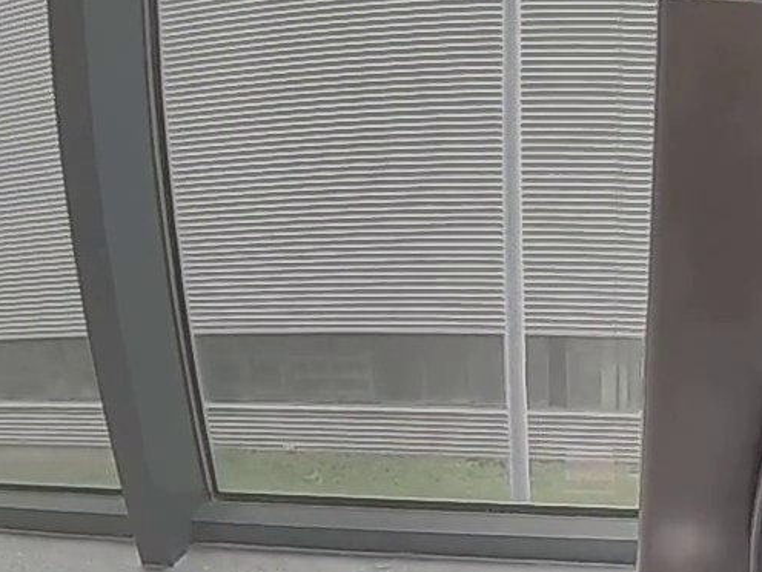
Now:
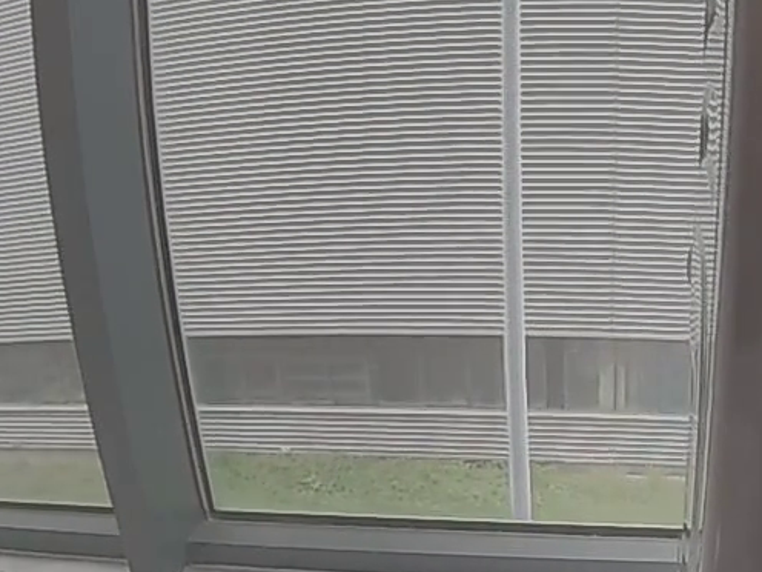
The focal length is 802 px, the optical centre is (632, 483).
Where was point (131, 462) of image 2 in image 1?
[140, 447]
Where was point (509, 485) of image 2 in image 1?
[508, 479]
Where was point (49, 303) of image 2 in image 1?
[58, 297]
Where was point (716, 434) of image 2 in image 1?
[652, 406]
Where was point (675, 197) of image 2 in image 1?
hidden
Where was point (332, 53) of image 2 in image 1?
[331, 55]
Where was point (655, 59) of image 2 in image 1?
[636, 60]
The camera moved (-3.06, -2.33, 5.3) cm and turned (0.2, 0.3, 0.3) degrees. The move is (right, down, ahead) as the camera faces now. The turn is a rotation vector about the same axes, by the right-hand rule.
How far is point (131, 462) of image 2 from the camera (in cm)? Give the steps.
Match in image 1: (140, 447)
Lens distortion: too large to triangulate
Estimated depth ≈ 105.5 cm
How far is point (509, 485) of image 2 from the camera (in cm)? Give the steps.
Match in image 1: (508, 479)
Lens distortion: small
Without the rotation = (508, 479) rotated by (-0.2, -0.3, -0.3) degrees = (504, 482)
Parallax in x = 504 − 509 = -5 px, too small to triangulate
Estimated depth ≈ 122.1 cm
